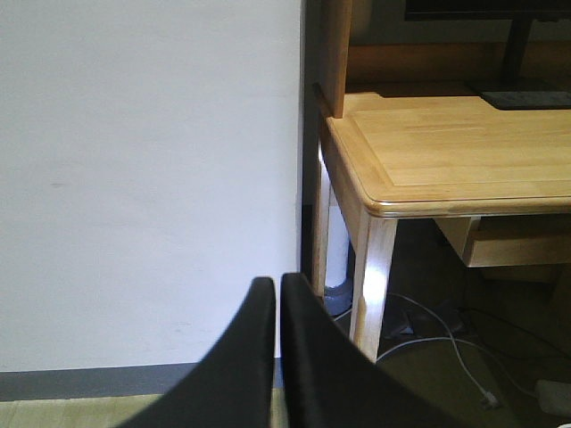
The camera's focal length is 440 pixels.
What is the true 3D distance from pixel <177, 45> to pixel <348, 199>? No need to be exact.
372 millimetres
I want to know how far pixel <475, 333> is from the camera. No need to be exact.
1330 millimetres
What depth would a depth sensor at the camera report for pixel <401, 281>? No need to be exact.
1530 millimetres
Please report the distance between the lens and pixel <177, 45>. No need to be exact.
721 millimetres
How far away does pixel <211, 116> sit from the point where this was shot? No need to be exact.
783 millimetres
